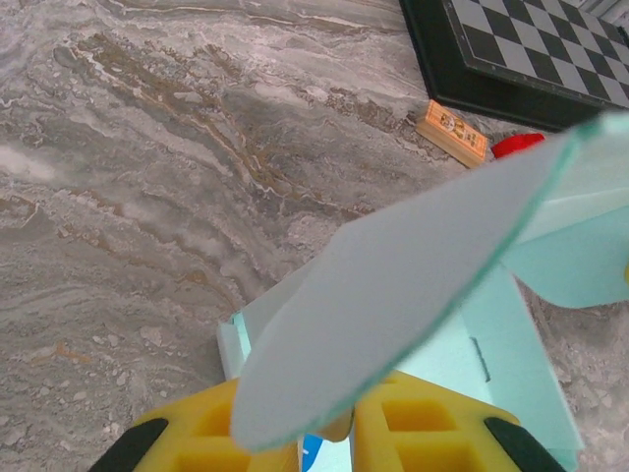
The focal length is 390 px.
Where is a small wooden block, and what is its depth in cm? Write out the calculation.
Position in the image: (439, 125)
Edges: (425, 115), (484, 157)
Size in the image = √((484 - 425)² + (157 - 115)²) = 72 px
Physical size ≈ 6.0 cm
Depth = focal length · physical size / size in the image = 390 · 6.0 / 72 = 32.5 cm
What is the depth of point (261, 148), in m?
0.241
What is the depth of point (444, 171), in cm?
30.6
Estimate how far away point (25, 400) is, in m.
0.147
